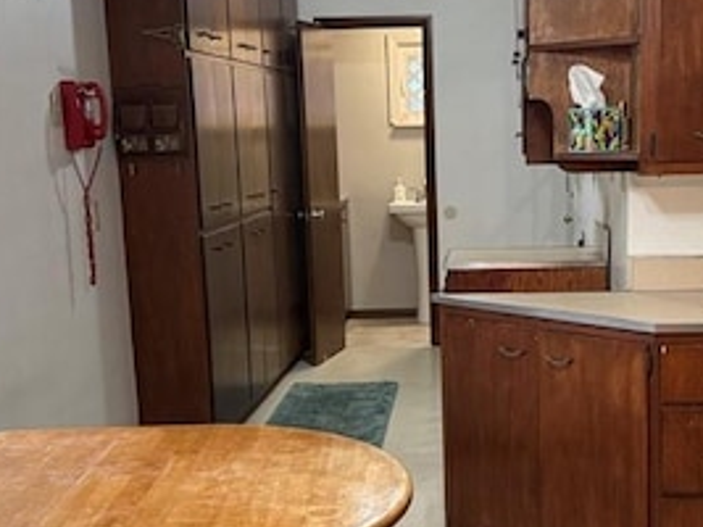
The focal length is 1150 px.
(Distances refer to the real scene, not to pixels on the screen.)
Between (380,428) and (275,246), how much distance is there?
55.9 inches

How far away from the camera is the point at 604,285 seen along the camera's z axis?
3.95 m

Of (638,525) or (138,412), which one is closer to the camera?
(638,525)

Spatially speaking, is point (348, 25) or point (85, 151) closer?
point (85, 151)

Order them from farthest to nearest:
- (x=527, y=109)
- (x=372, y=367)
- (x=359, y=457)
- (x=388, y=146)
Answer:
(x=388, y=146), (x=372, y=367), (x=527, y=109), (x=359, y=457)

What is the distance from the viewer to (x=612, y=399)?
3.12 metres

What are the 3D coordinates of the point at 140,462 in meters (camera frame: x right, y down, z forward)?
(-0.44, 0.42, 2.45)

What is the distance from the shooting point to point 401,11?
23.4 ft

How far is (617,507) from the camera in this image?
3.15 metres

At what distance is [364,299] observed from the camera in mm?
8629

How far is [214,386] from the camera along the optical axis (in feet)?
16.6

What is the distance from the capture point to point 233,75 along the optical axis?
561 centimetres

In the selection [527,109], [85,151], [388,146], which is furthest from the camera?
[388,146]

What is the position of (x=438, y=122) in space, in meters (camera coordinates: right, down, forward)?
(0.54, -0.86, 7.11)

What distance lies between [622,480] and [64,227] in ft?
7.40

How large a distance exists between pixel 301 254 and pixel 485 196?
1.19m

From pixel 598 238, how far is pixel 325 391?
2.08m

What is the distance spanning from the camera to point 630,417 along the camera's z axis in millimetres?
3082

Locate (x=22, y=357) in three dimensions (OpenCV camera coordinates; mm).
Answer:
(-1068, 312, 3874)

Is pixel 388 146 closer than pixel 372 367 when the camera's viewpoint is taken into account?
No

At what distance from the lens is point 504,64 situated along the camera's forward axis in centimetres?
701

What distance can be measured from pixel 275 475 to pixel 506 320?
1.27m

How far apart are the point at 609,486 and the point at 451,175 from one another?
163 inches
